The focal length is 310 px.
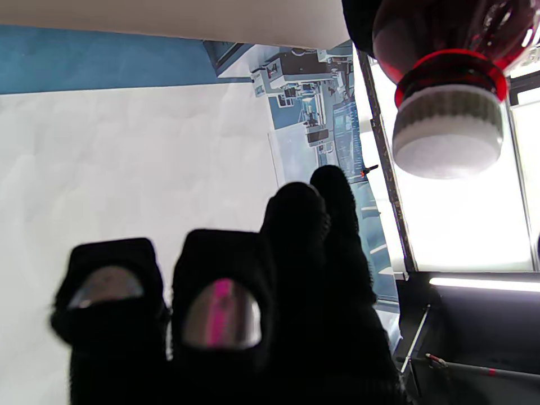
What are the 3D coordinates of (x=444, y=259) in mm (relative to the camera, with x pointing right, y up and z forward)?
(1591, -516, 2869)

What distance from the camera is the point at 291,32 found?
742mm

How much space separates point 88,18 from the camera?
16.38 inches

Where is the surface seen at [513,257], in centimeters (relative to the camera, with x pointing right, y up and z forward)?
(198.4, -45.2, 256.4)

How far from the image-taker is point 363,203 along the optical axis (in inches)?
51.21

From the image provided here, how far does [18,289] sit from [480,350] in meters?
3.489

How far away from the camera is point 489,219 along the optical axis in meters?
2.583

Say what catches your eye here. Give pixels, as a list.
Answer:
- cap (446,129)
- bottle (455,35)

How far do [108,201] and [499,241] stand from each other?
9.861 feet

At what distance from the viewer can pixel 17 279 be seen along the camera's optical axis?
1.388ft

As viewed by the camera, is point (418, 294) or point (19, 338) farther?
point (418, 294)

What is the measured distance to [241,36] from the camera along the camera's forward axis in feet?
2.161

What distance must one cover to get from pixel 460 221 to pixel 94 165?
9.642 ft

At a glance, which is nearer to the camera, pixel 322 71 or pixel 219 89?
pixel 219 89

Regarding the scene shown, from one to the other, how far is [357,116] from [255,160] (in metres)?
0.649

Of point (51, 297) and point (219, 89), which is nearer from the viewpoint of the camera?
point (51, 297)

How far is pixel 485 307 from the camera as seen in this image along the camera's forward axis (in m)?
2.724

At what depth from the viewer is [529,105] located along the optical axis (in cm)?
227.9
